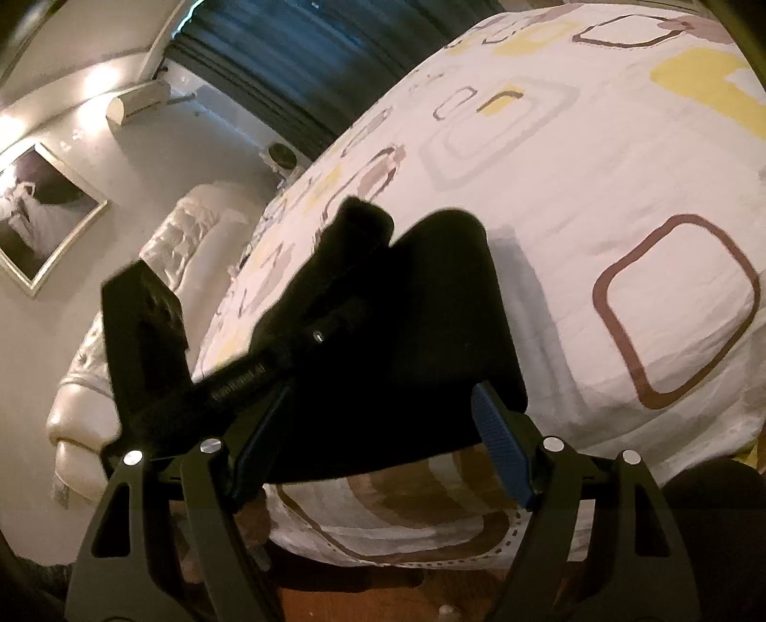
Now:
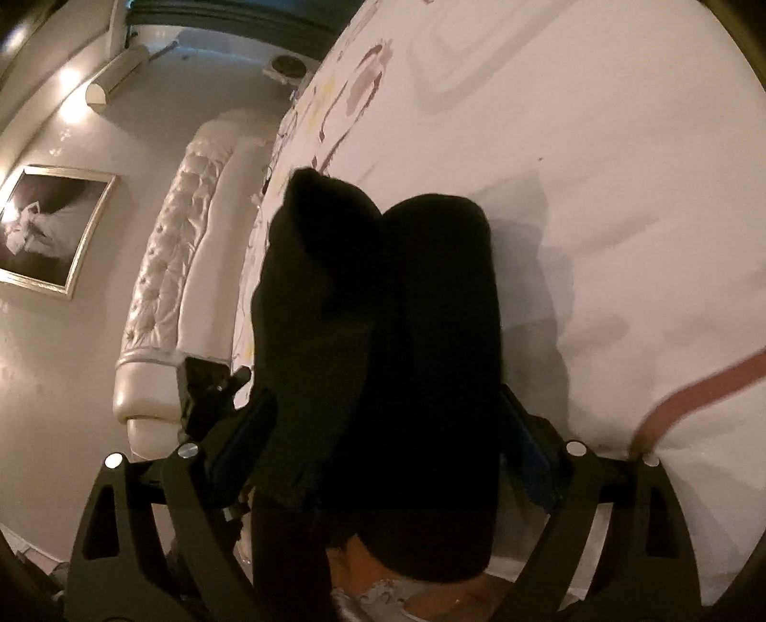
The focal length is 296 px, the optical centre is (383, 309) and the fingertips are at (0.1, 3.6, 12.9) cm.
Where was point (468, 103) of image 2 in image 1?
[469, 185]
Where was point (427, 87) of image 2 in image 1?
[438, 176]
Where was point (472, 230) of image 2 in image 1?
[474, 230]
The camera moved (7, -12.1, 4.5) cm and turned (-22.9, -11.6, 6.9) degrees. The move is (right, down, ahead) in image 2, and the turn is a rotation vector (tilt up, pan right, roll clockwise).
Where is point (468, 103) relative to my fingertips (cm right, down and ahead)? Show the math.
Match in image 1: (469, 185)
Lens distortion: too large to triangulate
Estimated depth ≈ 15.3 cm
Right of the camera ≈ 5.6 cm
Down from the camera ≈ -13.5 cm
From the fingertips = (right, down, depth) - fingertips = (5.6, -13.5, 15.3) - (0.1, 3.6, 12.9) = (5.5, -17.1, 2.4) cm
Is that point where the fingertips would close? no
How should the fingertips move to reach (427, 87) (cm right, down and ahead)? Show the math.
Match in image 1: (438, 176)
Lens distortion: too large to triangulate
Estimated depth ≈ 20.1 cm
Right of the camera ≈ 3.8 cm
Down from the camera ≈ -19.3 cm
From the fingertips = (right, down, depth) - fingertips = (3.8, -19.3, 20.1) - (0.1, 3.6, 12.9) = (3.7, -22.9, 7.2) cm
Is that point where the fingertips would close? no
